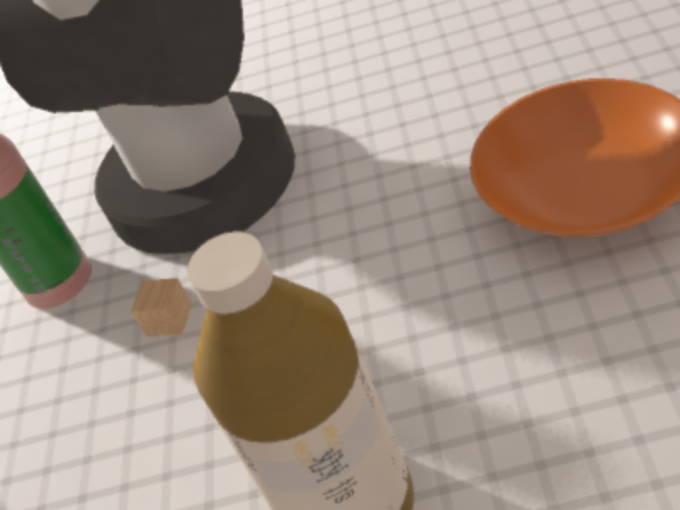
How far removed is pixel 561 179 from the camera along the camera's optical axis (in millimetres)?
597

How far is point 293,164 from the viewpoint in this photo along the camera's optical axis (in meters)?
0.68

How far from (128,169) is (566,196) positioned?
11.68 inches

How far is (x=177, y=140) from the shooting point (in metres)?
0.62

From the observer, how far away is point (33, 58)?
57.1cm

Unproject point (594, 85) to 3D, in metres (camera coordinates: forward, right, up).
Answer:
(0.614, 0.165, 0.110)

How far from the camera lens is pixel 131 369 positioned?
1.947ft

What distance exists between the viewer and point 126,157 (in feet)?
2.09

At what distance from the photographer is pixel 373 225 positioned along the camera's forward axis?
0.62 meters

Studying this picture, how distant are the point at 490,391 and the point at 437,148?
0.21m

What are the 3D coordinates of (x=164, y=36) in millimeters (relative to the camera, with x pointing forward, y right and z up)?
(538, -100, 124)

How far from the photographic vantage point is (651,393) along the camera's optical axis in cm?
48.3
